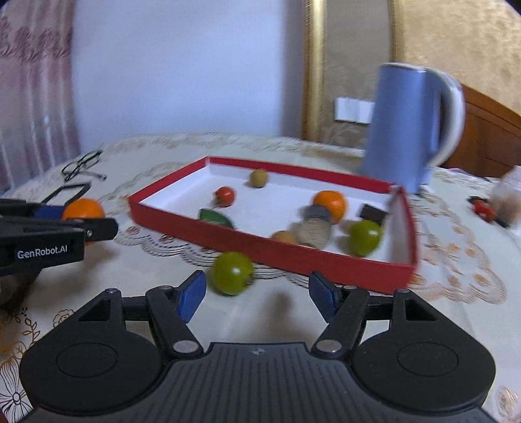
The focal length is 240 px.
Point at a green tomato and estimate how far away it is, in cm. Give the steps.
Position in the image: (232, 267)
Endpoints: (233, 252), (233, 295)
Size in the image = 295 - 252 = 43 px
Physical size ≈ 3.4 cm
Distance from the camera = focal length × physical size / size in the image = 240 × 3.4 / 43 = 19.0 cm
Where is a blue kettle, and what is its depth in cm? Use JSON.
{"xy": [409, 140], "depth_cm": 34.2}
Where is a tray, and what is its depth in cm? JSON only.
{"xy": [163, 198], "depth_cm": 32.3}
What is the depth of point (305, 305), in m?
0.180
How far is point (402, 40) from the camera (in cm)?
64.5
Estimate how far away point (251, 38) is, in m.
0.814
